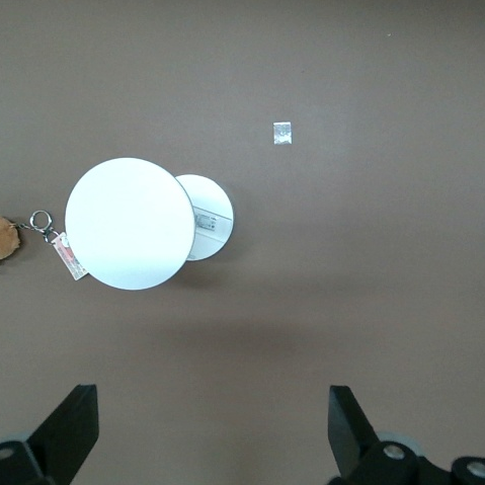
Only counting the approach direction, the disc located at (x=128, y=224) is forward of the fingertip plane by 185mm.
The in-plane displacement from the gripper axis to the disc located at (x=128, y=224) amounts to 87mm to the left and 66mm up.
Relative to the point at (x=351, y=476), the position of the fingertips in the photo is higher.
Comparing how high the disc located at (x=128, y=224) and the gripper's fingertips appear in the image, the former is higher.
